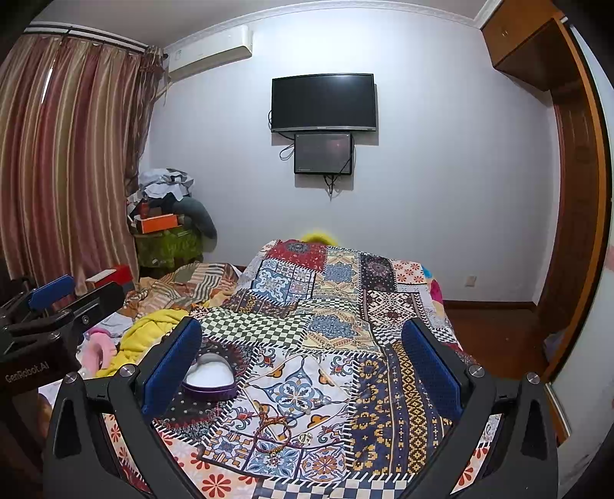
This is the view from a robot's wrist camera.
Report the depth value at pixel (410, 100). Answer in meters. Return JSON.
Answer:
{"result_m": 1.26}
Tell me the distance from the viewpoint to pixel (214, 76). Answer in meters. Return JSON.
Answer:
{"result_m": 1.53}
Please give distance of pixel (233, 240) from pixel (214, 76). Answer in meters. Return JSON.
Answer:
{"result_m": 1.48}
